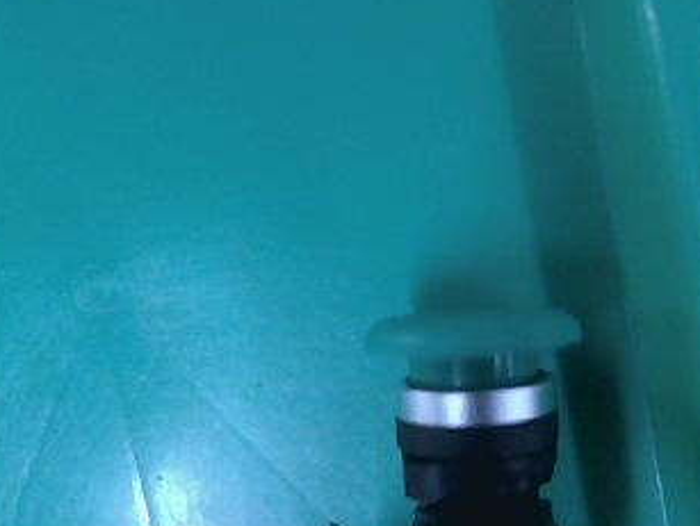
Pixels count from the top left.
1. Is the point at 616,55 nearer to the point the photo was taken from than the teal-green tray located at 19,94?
Yes.
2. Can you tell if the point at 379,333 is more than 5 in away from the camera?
Yes.
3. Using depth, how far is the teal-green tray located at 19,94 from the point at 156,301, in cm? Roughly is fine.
Around 5 cm.
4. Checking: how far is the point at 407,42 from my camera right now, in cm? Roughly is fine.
Around 21 cm.
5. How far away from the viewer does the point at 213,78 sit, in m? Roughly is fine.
Around 0.22 m.
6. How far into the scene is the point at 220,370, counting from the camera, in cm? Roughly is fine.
Around 22 cm.
